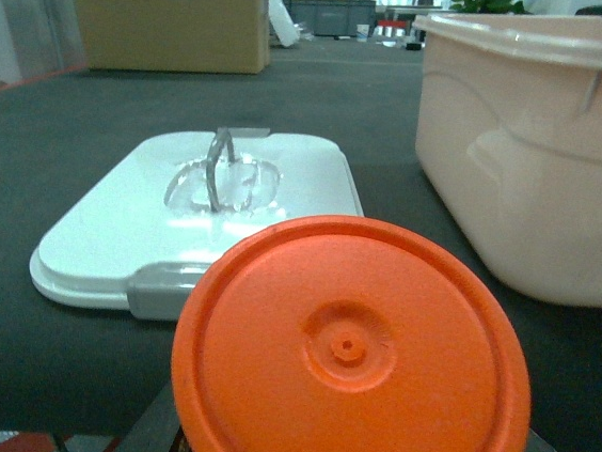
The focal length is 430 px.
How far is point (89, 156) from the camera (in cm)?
51.7
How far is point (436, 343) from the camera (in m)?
0.064
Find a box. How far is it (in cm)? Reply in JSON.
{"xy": [515, 146], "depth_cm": 22.7}
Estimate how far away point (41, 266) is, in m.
0.288
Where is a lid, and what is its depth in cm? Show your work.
Position in the image: (350, 374)
Endpoints: (172, 363), (524, 363)
Size in pixels = 524 - 172 = 352 px
Real size ~ 5.2 cm
Depth = focal length * real size / size in pixels = 430 * 5.2 / 352 = 6.4 cm
